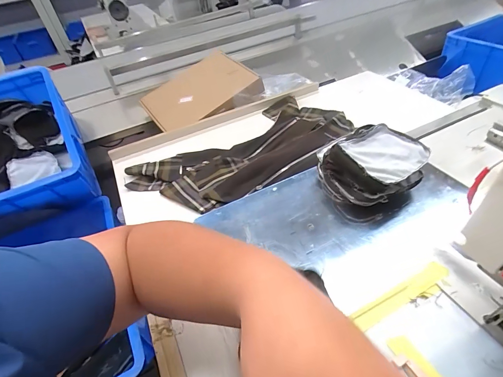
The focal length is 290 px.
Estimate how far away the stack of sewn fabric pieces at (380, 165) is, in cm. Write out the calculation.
Edge pixels: (316, 156), (430, 156)
Physical size ≈ 20.4 cm
Size in pixels = 430 - 316 = 114 px
Depth = focal length × physical size / size in pixels = 290 × 20.4 / 114 = 51.9 cm
